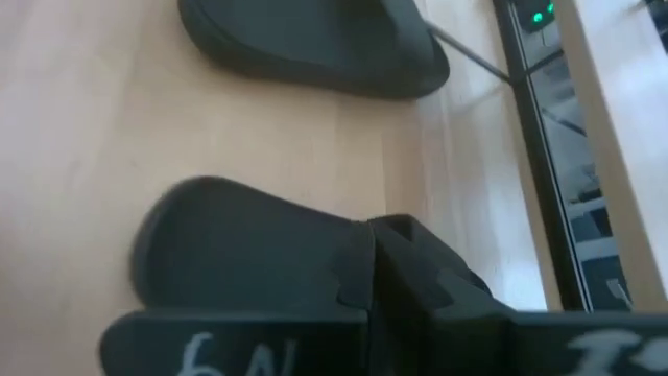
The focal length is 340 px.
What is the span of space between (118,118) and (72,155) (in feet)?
0.095

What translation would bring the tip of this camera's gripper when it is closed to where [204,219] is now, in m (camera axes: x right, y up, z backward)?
(-0.074, 0.003, -0.057)

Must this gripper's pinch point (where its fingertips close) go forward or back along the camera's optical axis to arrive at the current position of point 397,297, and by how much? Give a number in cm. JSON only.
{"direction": "back", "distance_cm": 3.4}

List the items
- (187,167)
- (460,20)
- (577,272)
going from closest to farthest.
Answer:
(187,167) < (577,272) < (460,20)

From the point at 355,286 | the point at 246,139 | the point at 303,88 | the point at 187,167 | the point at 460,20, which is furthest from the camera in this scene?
the point at 460,20

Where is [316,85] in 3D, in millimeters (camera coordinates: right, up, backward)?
(-12, 77, -258)

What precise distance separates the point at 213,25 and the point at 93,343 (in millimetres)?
172

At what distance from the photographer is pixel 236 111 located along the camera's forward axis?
0.719ft

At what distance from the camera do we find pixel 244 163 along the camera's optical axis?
0.694 ft

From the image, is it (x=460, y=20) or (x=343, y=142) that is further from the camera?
(x=460, y=20)

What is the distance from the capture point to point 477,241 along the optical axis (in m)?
0.317

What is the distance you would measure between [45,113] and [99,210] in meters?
0.053

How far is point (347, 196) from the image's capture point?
24.8cm

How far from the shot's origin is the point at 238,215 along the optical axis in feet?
0.581

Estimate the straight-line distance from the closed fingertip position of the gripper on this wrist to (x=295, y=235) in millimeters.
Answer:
90

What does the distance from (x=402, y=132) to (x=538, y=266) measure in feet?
0.703

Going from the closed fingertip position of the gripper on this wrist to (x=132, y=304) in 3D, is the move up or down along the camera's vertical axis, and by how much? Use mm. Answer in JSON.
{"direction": "down", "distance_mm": 36}

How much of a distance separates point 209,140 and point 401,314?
167 millimetres

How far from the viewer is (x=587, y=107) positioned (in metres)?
0.177

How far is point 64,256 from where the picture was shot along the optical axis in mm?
149

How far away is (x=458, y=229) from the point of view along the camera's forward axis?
0.307 metres

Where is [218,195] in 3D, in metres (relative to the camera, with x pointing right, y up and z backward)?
(-0.060, -0.004, -0.178)

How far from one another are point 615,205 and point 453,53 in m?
0.295

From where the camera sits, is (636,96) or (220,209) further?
(636,96)

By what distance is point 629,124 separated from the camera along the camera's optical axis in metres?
0.178

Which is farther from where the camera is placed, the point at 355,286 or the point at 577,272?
the point at 577,272

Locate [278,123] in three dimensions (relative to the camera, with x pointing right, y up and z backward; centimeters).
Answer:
(-3.8, 4.4, -23.4)
